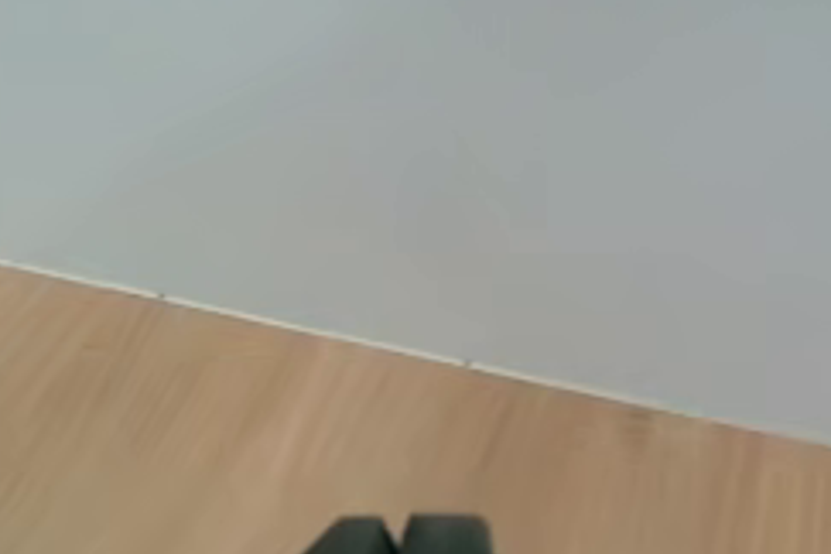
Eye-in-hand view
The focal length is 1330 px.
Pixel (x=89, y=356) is 0.00 m above the tabletop.
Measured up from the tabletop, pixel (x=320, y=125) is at 0.10 m.
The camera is 0.38 m above the tabletop.
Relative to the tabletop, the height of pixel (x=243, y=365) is 0.00 m.
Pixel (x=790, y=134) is 0.13 m above the tabletop.
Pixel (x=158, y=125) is 0.09 m above the tabletop.
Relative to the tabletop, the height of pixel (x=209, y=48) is 0.13 m.
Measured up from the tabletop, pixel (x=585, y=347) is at 0.02 m.
